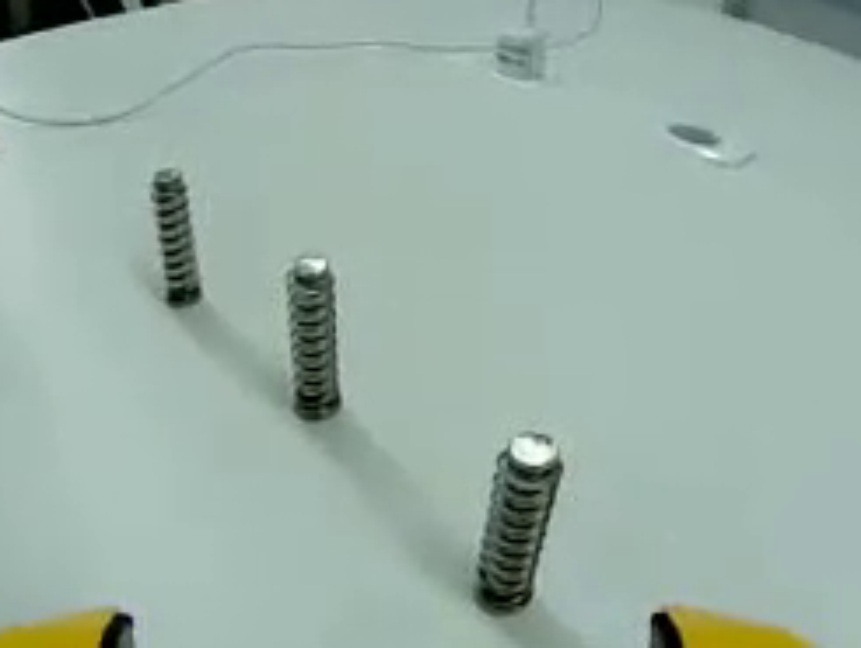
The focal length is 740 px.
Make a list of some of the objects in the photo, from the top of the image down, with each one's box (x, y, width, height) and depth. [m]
small white device: [494, 28, 52, 56], 0.586 m
metal spring: [150, 168, 53, 137], 0.286 m
metal spring: [287, 256, 56, 164], 0.226 m
metal spring: [476, 431, 88, 182], 0.160 m

